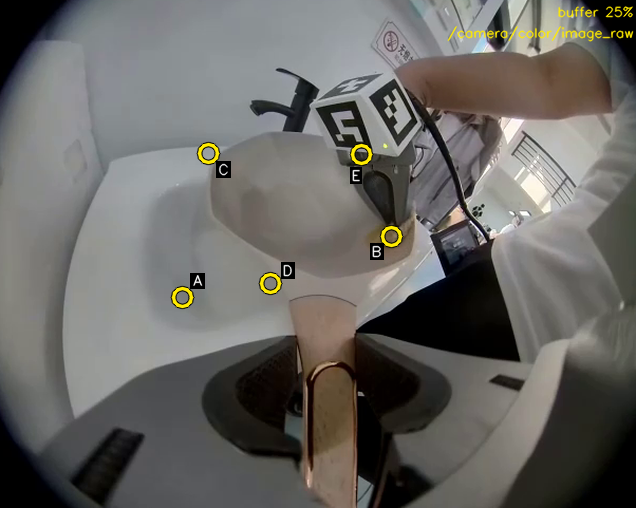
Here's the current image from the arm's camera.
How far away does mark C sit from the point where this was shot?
The depth at mark C is 25.3 centimeters.

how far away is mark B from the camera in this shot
The depth of mark B is 22.5 centimeters.

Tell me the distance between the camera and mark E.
From the viewpoint of this photo, mark E is 17.6 centimeters away.

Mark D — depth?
In this image, the depth of mark D is roughly 17.4 centimeters.

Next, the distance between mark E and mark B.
The straight-line distance between mark E and mark B is 12.3 centimeters.

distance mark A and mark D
The straight-line distance between mark A and mark D is 9.4 centimeters.

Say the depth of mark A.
In this image, the depth of mark A is roughly 12.7 centimeters.

